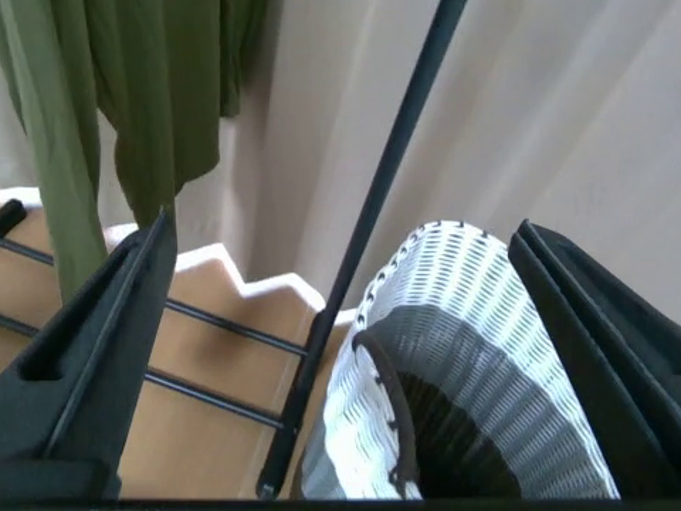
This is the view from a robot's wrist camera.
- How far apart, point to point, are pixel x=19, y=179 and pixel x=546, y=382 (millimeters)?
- 1063 mm
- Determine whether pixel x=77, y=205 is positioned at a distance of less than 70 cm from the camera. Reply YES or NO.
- YES
